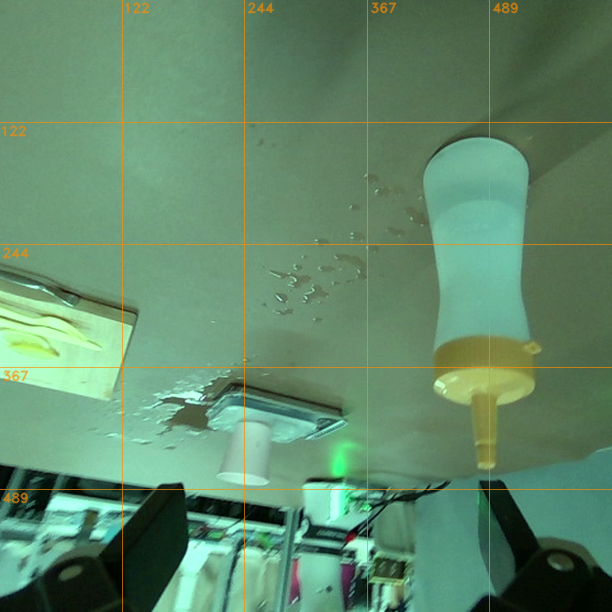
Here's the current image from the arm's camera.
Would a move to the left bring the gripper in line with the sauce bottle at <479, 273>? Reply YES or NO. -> NO.
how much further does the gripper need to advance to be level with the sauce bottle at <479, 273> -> About 12.9 cm along the axis.
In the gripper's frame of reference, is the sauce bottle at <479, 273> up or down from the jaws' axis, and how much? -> Just 6.5 cm up.
